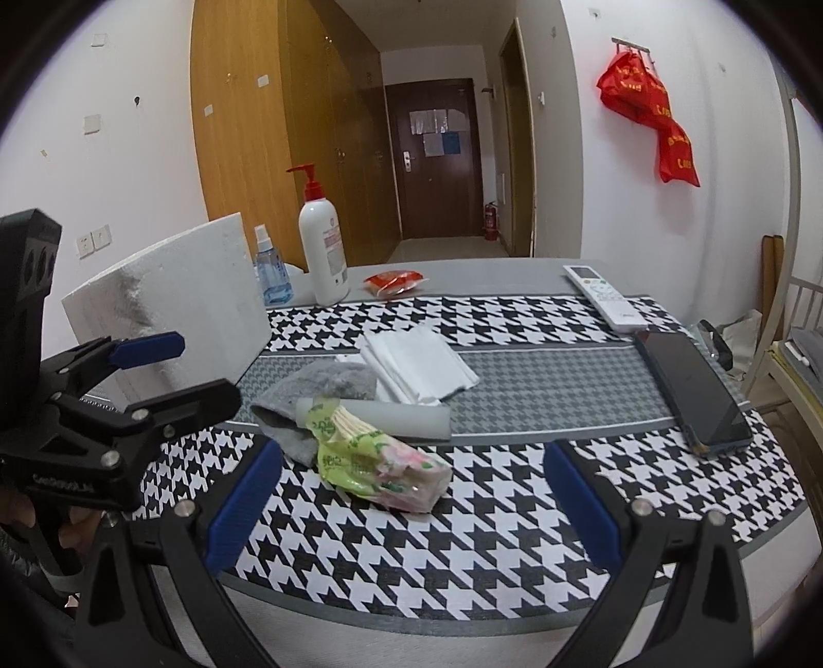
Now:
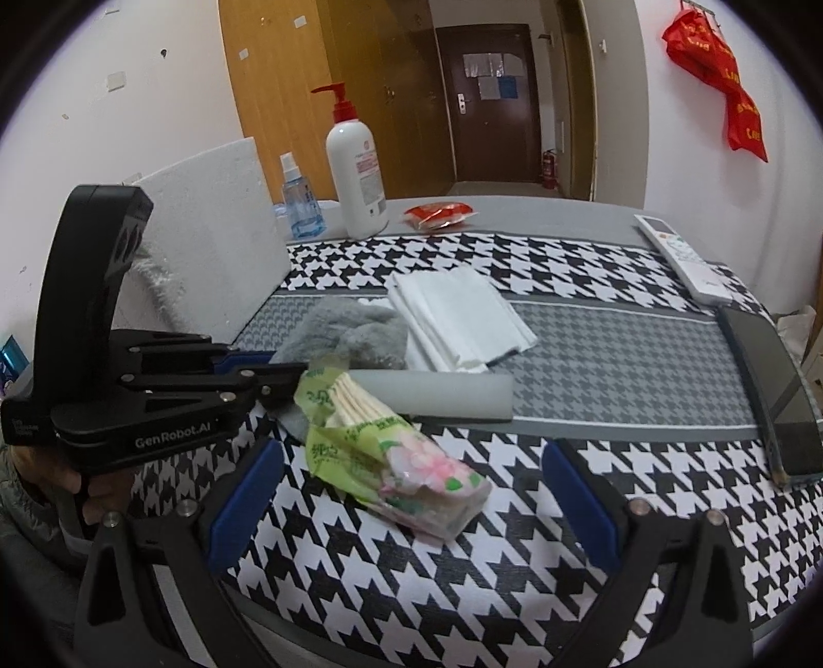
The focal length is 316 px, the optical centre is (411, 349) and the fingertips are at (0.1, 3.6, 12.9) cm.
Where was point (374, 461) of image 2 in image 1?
[371, 459]
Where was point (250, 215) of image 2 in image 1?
[237, 286]
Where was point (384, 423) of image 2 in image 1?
[374, 433]
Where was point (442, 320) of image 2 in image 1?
[405, 369]
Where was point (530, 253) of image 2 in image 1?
[472, 311]
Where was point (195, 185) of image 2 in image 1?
[190, 260]
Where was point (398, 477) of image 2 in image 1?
[390, 463]
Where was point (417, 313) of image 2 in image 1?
[386, 364]
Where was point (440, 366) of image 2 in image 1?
[403, 400]
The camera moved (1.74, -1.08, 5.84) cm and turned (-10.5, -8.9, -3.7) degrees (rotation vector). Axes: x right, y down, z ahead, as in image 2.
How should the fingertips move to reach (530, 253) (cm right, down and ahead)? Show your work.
Same point in image 1: (472, 311)
Lens distortion: small
Corrected for the turn = (472, 311) rotated by (10.5, 8.9, 3.7) degrees = (533, 253)
Parallax in x = 533 − 530 = 3 px, too small to triangulate
Depth by eye ≈ 27.9 cm
Right of the camera ≈ 11.4 cm
Down from the camera ≈ -9.3 cm
From the fingertips = (right, down, depth) − fingertips = (11.4, -9.3, 27.9) − (0.1, 3.6, 12.9) = (11.3, -12.9, 15.0) cm
Would closing now pinch that exact spot? no
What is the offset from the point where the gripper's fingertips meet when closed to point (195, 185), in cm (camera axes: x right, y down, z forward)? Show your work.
Same point in image 1: (190, 260)
Lens distortion: too large to triangulate
Depth by eye ≈ 17.6 cm
Right of the camera ≈ -16.7 cm
Down from the camera ≈ -12.7 cm
From the fingertips = (right, down, depth) − fingertips = (-16.7, -12.7, 17.6) − (0.1, 3.6, 12.9) = (-16.8, -16.3, 4.7) cm
Would closing now pinch that exact spot? no
